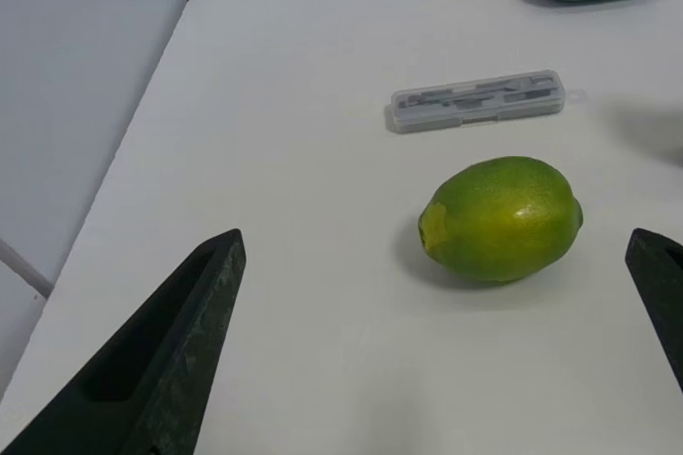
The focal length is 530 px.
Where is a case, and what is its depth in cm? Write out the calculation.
Location: (476, 100)
Edges: (387, 113), (565, 90)
Apparent span = √((565 - 387)² + (113 - 90)²) = 179 px
Physical span ≈ 13.1 cm
Distance from the camera = focal length · physical span / apparent span = 530 · 13.1 / 179 = 38.8 cm
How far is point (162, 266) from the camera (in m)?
0.339
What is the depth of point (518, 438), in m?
0.245
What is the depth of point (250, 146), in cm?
40.4
